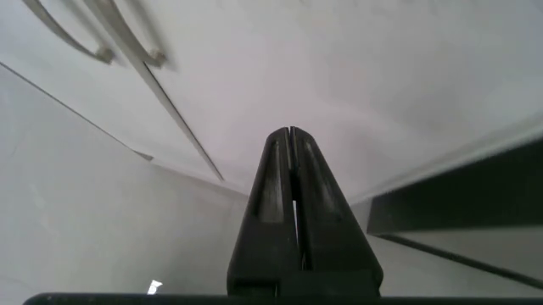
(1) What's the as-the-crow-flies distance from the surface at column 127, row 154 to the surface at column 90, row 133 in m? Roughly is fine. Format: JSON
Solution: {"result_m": 0.15}
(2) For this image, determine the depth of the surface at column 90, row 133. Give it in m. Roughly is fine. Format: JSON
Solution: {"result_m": 0.95}
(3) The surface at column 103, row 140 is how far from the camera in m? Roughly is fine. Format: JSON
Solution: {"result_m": 0.96}
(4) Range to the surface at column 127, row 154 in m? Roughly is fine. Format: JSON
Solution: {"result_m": 0.96}
